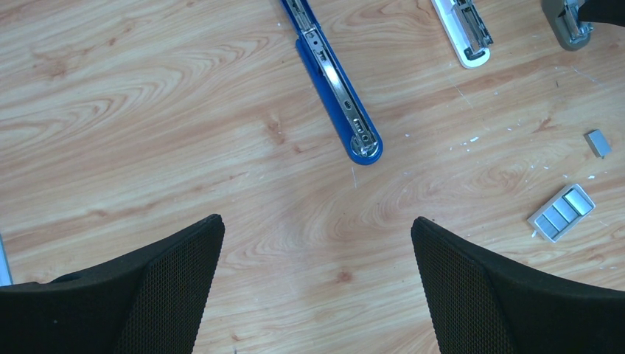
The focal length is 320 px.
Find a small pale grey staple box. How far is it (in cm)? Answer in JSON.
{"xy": [567, 208], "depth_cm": 31.8}
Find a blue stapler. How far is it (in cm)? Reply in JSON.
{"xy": [354, 127], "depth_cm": 31.0}
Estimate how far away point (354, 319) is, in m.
0.330
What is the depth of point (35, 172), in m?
0.350
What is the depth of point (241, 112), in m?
0.344
